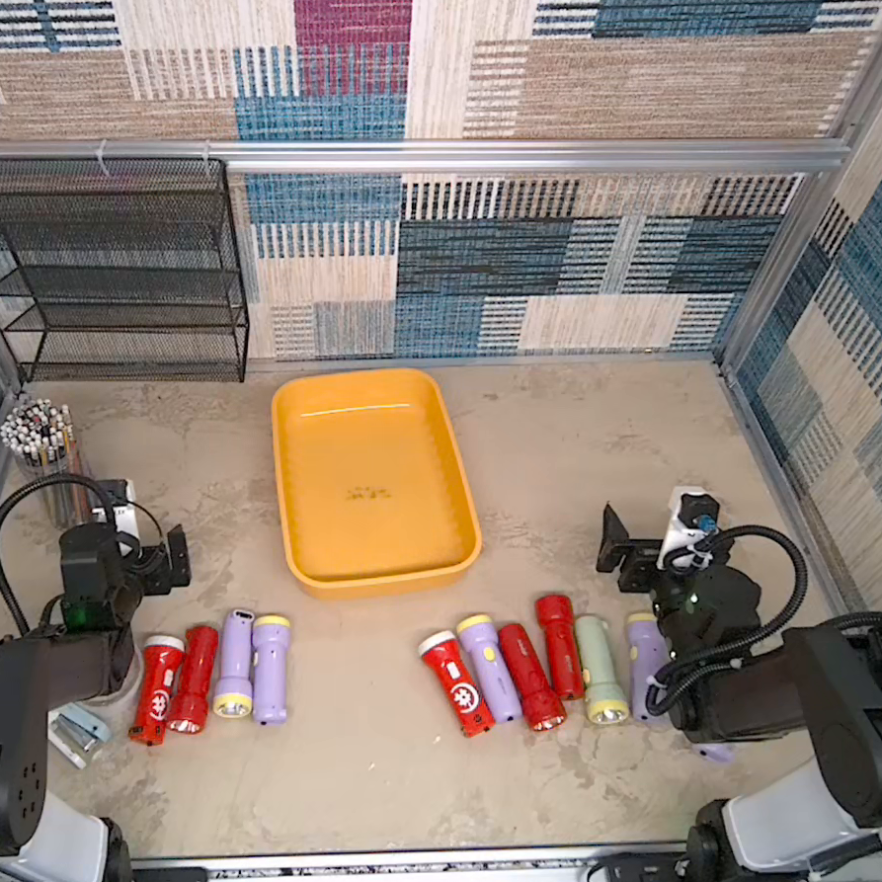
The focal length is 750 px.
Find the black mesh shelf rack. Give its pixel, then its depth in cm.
(96, 271), 111.7 cm
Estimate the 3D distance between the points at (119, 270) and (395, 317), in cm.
43.1
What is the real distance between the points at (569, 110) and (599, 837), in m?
0.846
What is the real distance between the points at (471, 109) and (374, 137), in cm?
12.5
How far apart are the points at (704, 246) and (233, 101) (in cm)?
70.6
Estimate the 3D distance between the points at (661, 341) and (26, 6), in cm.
102.3
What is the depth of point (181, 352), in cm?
124.3
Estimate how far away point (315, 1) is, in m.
0.827
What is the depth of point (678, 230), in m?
1.081
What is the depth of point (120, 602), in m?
0.781
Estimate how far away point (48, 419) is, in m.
0.914
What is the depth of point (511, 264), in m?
1.129
